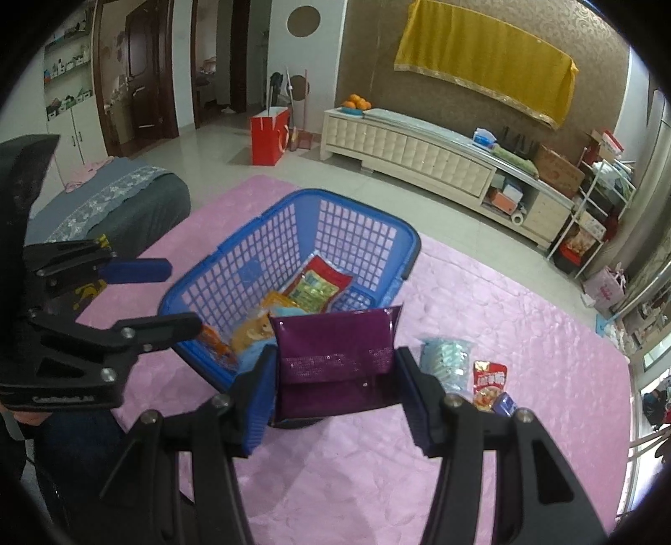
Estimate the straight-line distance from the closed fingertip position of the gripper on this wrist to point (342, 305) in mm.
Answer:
237

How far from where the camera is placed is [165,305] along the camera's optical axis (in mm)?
194

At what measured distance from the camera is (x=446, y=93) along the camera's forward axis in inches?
48.60

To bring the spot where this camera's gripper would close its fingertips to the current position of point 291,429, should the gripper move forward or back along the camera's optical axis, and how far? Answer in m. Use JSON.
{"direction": "forward", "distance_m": 0.118}

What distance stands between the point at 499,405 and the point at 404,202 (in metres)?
1.320

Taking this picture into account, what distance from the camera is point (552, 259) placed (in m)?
1.253

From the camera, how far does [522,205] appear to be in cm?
124.2

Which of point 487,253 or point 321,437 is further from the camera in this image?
point 487,253

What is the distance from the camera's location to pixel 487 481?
20.8 centimetres

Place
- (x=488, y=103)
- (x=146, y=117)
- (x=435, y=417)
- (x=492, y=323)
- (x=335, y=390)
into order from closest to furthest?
(x=435, y=417), (x=335, y=390), (x=492, y=323), (x=488, y=103), (x=146, y=117)

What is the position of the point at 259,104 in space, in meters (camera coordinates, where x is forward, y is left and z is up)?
(2.672, 1.021, 2.398)

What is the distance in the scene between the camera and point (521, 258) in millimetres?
1225

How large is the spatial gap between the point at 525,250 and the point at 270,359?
1703mm

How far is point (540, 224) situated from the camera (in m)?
1.206

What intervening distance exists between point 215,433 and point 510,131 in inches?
76.29

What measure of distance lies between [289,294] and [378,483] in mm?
272

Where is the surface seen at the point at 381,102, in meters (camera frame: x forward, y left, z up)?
(1.507, -0.327, 1.327)

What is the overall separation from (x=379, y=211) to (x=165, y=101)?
2985mm

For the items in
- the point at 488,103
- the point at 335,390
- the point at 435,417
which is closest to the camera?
the point at 435,417

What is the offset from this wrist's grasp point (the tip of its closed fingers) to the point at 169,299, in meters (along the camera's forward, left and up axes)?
(0.070, 0.154, 0.024)

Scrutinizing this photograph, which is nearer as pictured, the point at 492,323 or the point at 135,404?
the point at 135,404

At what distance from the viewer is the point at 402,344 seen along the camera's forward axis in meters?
0.333

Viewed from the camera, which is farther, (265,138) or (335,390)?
(265,138)

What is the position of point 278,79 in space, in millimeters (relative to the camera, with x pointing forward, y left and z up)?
(1508, 456, 1619)

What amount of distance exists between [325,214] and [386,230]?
88mm

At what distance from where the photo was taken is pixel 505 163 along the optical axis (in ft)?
3.647

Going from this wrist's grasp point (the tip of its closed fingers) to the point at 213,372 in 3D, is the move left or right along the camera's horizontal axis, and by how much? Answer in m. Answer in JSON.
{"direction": "left", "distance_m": 0.089}
